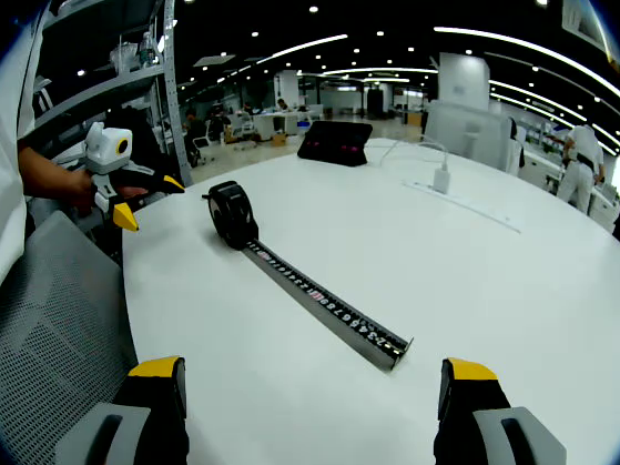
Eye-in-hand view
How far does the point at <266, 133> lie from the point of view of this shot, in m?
4.446 m

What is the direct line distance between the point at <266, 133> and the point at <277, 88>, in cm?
172.7 cm

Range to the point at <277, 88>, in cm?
506.6 cm

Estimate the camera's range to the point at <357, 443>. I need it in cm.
11.2 cm

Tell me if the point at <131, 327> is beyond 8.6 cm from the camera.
Yes

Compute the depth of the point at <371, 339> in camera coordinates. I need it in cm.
17.6 cm

